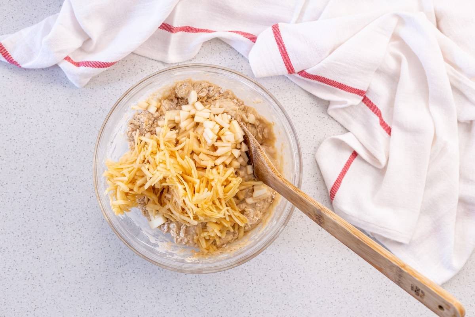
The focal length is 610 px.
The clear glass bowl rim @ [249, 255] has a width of 227 mm.
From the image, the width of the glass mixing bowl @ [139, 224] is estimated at 231 mm.
